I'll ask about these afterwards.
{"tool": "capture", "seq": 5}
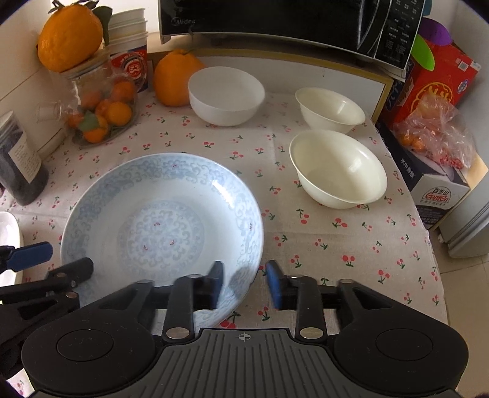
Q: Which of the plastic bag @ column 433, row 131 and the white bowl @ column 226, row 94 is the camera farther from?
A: plastic bag
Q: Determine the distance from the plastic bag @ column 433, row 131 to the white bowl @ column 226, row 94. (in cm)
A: 53.5
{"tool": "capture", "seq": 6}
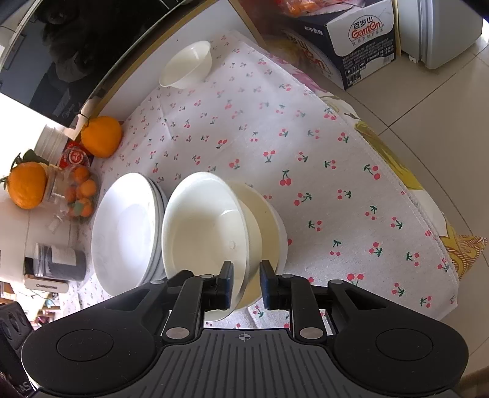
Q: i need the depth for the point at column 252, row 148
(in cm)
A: 25.9
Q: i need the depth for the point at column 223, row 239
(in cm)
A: 18.2
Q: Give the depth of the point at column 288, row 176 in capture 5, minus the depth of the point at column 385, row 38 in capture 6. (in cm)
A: -14.0
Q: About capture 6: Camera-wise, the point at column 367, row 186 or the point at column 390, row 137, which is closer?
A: point at column 367, row 186
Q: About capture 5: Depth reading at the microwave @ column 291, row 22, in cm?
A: 26.4
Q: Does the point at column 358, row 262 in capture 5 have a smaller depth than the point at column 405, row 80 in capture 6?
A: yes
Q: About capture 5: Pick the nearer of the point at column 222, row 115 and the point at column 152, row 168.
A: point at column 152, row 168
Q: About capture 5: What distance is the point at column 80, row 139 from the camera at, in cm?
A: 26.9
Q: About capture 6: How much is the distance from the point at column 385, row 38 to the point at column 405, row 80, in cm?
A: 13.5
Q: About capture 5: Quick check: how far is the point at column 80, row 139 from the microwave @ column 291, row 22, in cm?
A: 37.4
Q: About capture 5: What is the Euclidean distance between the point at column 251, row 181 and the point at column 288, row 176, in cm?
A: 4.5
